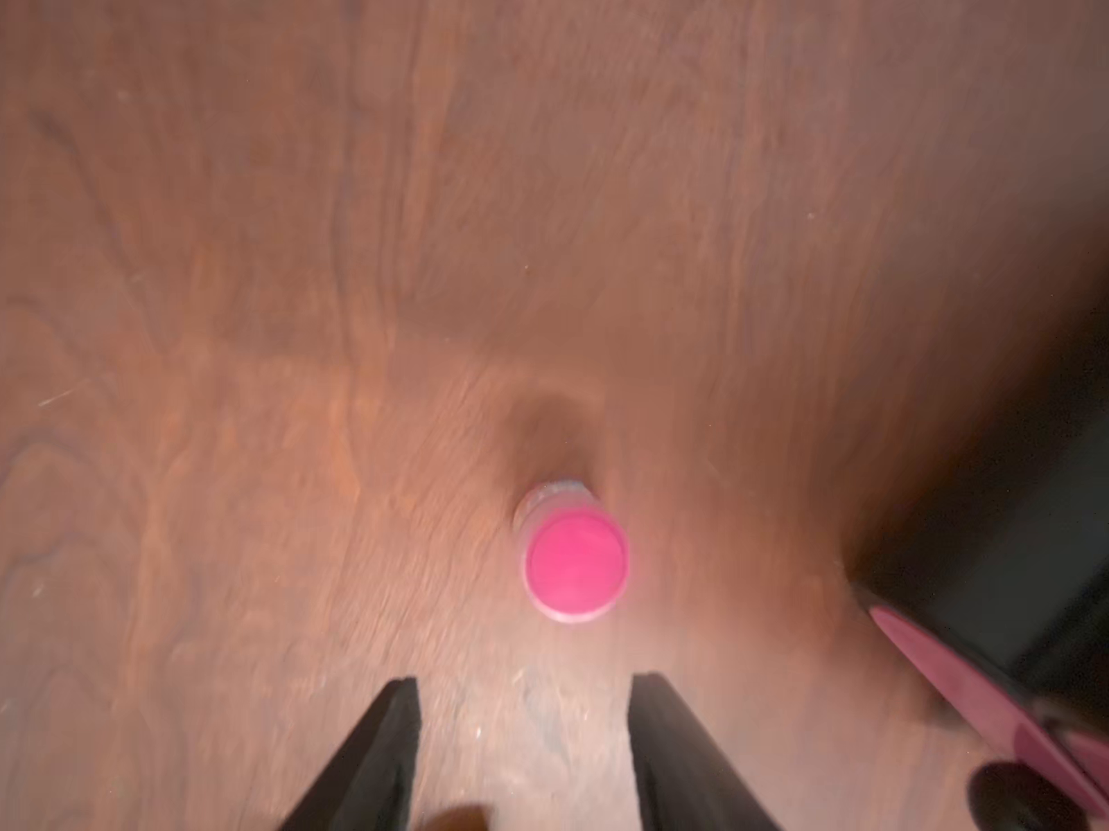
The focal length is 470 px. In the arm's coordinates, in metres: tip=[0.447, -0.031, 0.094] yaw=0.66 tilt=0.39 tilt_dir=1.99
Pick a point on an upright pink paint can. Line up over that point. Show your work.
Upright pink paint can: pixel (574, 564)
Spot straight below the gripper: (510, 550)
Error right in the picture ≈ 0.017 m
Error up in the picture ≈ 0.007 m (measured parallel to the ground, though from here the point appears below the landing spot)
Picture right, in the arm's axes = (cos(yaw), sin(yaw)) = (cos(0.66), sin(0.66)) = (0.790, 0.613)
Picture up, in the arm's axes = (-sin(yaw), cos(yaw)) = (-0.613, 0.790)
Move = error right * picture right + error up * picture up = 0.017 * (0.790, 0.613) + 0.007 * (-0.613, 0.790) = (0.009, 0.016) m
Target = tip + move = (0.447, -0.031) + (0.009, 0.016) = (0.456, -0.015) m
Length of the move = sqrt(0.009^2 + 0.016^2) = 0.018 m
Lined up to begin with (within 0.02 m)? 0.018 < 0.02, so yes
